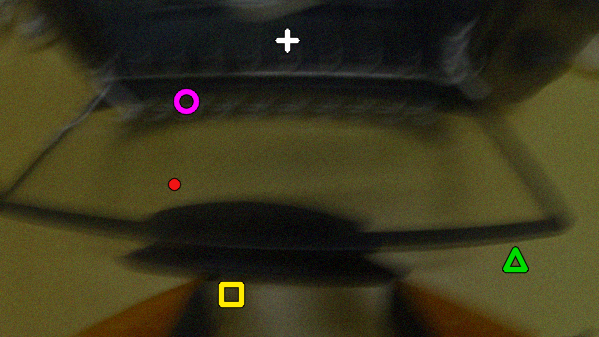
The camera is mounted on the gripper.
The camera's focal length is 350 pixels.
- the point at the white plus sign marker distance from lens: 8.7 inches
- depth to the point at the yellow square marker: 7.8 inches
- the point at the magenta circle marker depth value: 9.2 inches
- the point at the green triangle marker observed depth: 7.6 inches
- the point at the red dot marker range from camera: 8.5 inches
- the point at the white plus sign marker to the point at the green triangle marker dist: 8.9 inches
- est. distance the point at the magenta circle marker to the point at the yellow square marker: 5.9 inches
